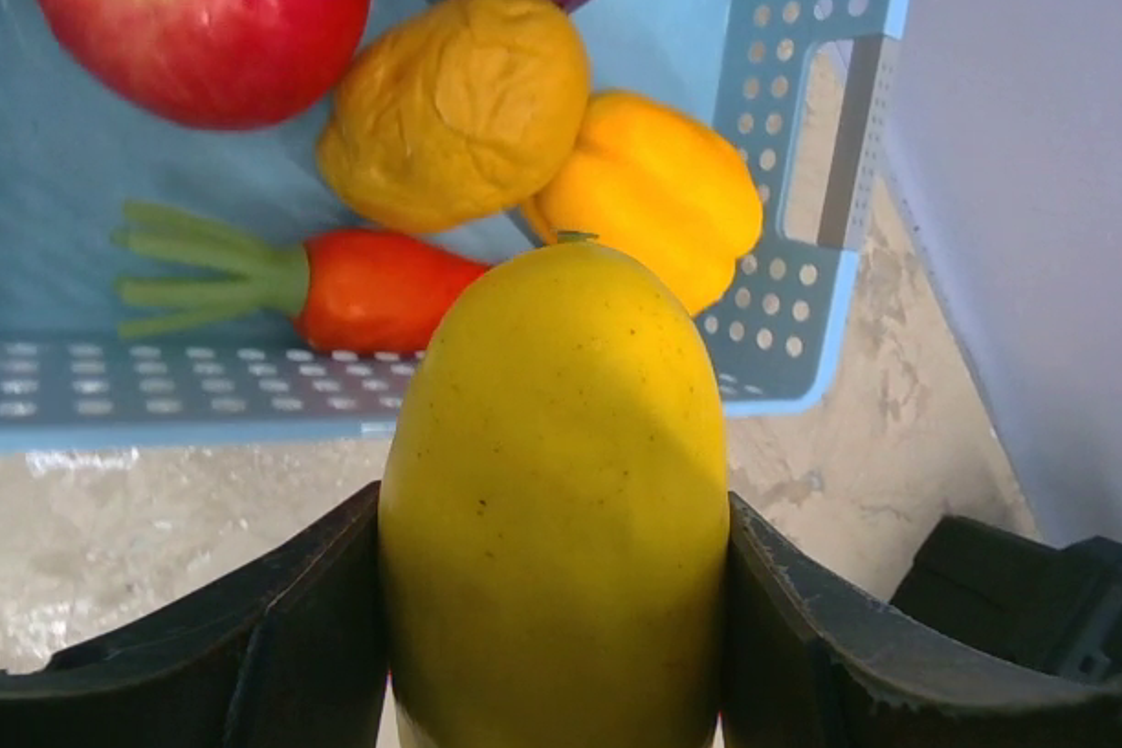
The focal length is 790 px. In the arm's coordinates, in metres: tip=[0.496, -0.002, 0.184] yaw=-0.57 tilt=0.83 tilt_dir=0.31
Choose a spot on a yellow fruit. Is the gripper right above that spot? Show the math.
Yellow fruit: pixel (556, 464)
Spot straight below the gripper: (369, 383)
Offset right in the picture ≈ -0.023 m, ignoring height (the point only appears right of the landing spot because of the viewpoint)
Offset up in the picture ≈ 0.023 m, ignoring height (the point only appears below the landing spot because of the viewpoint)
Picture right, in the arm's axes = (cos(yaw), sin(yaw)) = (cos(-0.57), sin(-0.57)) = (0.842, -0.540)
Picture up, in the arm's axes = (-sin(yaw), cos(yaw)) = (0.540, 0.842)
Move = offset right × picture right + offset up × picture up = -0.023 × (0.842, -0.540) + 0.023 × (0.540, 0.842) = (-0.007, 0.032) m
New position = tip + move = (0.496, -0.002) + (-0.007, 0.032) = (0.489, 0.030) m
Distance to move = √((-0.007)² + 0.032²) = 0.033 m
Lined up (within 0.02 m)? 0.033 ≥ 0.02, so no
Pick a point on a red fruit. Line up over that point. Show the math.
Red fruit: pixel (206, 15)
Spot straight below the gripper: (369, 383)
Offset right in the picture ≈ -0.037 m
Offset up in the picture ≈ 0.093 m
Picture right, in the arm's axes = (cos(yaw), sin(yaw)) = (cos(-0.57), sin(-0.57)) = (0.842, -0.540)
Picture up, in the arm's axes = (-sin(yaw), cos(yaw)) = (0.540, 0.842)
Move = offset right × picture right + offset up × picture up = -0.037 × (0.842, -0.540) + 0.093 × (0.540, 0.842) = (0.019, 0.098) m
New position = tip + move = (0.496, -0.002) + (0.019, 0.098) = (0.515, 0.096) m
Distance to move = √(0.019² + 0.098²) = 0.100 m
Already lined up (within 0.02 m)? 0.100 ≥ 0.02, so no
